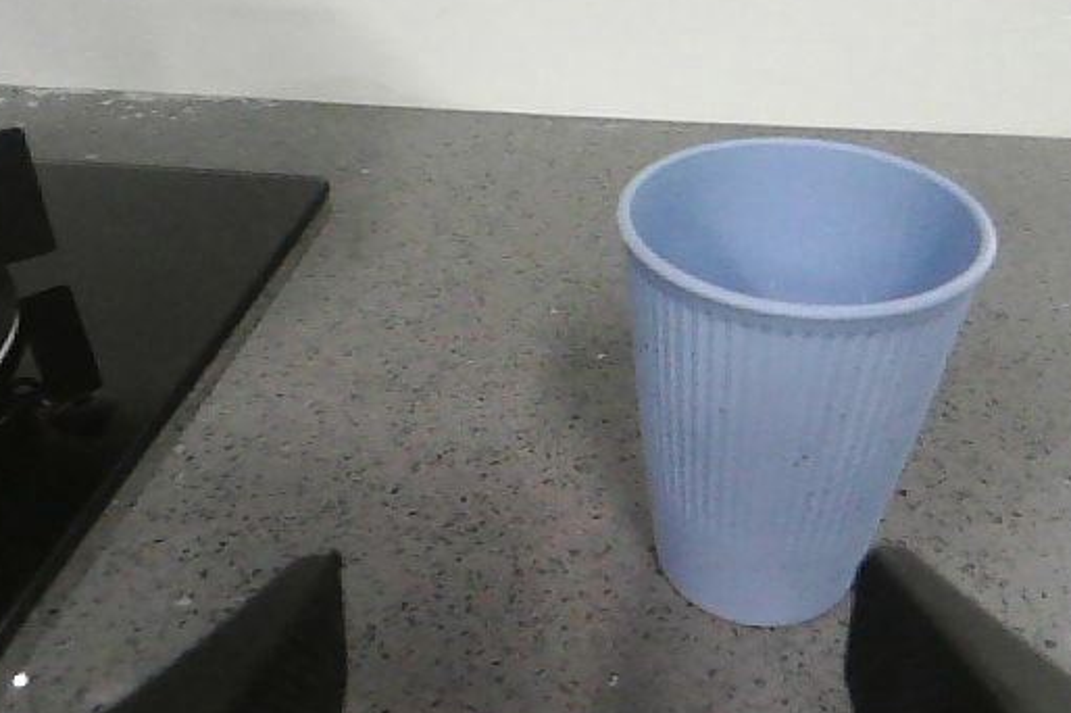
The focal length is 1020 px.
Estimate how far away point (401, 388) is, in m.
0.347
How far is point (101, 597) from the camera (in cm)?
27.2
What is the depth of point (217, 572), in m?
0.279
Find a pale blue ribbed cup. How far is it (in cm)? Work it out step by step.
Position in the image: (807, 274)
Edge pixels: (663, 564), (843, 144)
Apparent size = √((843 - 663)² + (564 - 144)²) = 457 px
True size ≈ 11.7 cm
Distance from the camera = focal length × true size / apparent size = 1020 × 11.7 / 457 = 26.1 cm
